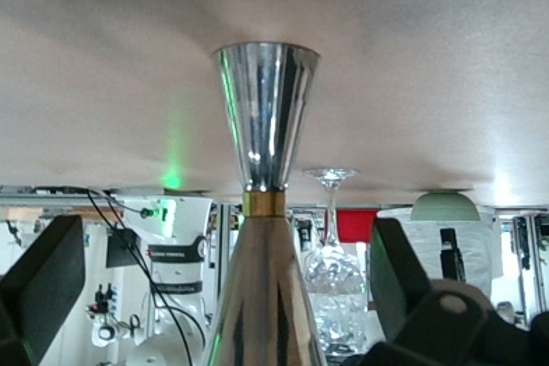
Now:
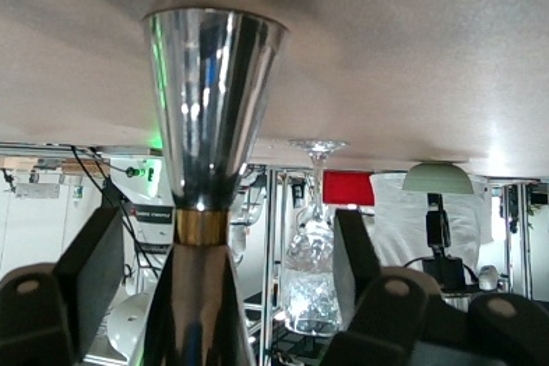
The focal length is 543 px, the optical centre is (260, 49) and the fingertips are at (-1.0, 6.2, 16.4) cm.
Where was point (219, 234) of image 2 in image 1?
[279, 209]
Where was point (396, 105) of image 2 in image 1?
[402, 123]
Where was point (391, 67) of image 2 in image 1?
[398, 81]
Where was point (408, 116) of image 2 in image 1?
[413, 135]
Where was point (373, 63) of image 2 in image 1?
[383, 79]
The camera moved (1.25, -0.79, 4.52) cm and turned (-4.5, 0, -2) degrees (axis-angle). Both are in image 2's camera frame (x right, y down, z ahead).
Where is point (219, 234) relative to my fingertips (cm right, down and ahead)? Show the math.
In image 1: (279, 209)
Lens distortion: small
Corrected for the turn = (279, 209) rotated by (4.5, 0, 2) degrees = (274, 164)
Parallax in y = 164 - 234 = -70 px
Pixels from centre = 164 - 49 = 115 px
Depth = (focal length * move down - pixels from centre * move ahead) / parallax = (543 * (-0.79) - 115 * 4.52) / (-70) = (-428.97 - 519.8) / (-70) = -948.77 / (-70) = 13.6 cm
Right of the camera = (x - centre x) * depth / focal length = (219 - 260) * 13.6 / 543 = -1.0 cm
Down from the camera = (y - centre y) * depth / focal length = (234 - 49) * 13.6 / 543 = 4.6 cm
From the fingertips = (right, down, depth) - fingertips = (-1.0, 4.6, 13.6) - (-1.0, 6.2, 16.4) = (0.0, -1.6, -2.8) cm
Between the fingers? no
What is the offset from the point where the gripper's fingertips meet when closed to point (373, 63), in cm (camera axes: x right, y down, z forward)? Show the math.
In image 1: (383, 79)
Lens distortion: small
Corrected for the turn = (383, 79) rotated by (4.5, 0, 2) degrees = (382, 41)
Parallax in y = 41 - 63 = -22 px
Pixels from centre = 41 - 49 = -8 px
Depth = (focal length * move down - pixels from centre * move ahead) / parallax = (543 * (-0.79) - (-8) * 4.52) / (-22) = (-428.97 - (-36.16)) / (-22) = -392.81 / (-22) = 17.9 cm
Right of the camera = (x - centre x) * depth / focal length = (373 - 260) * 17.9 / 543 = 3.7 cm
Down from the camera = (y - centre y) * depth / focal length = (63 - 49) * 17.9 / 543 = 0.5 cm
From the fingertips = (right, down, depth) - fingertips = (3.7, 0.5, 17.9) - (-1.0, 6.2, 16.4) = (4.7, -5.7, 1.5) cm
Between the fingers? no
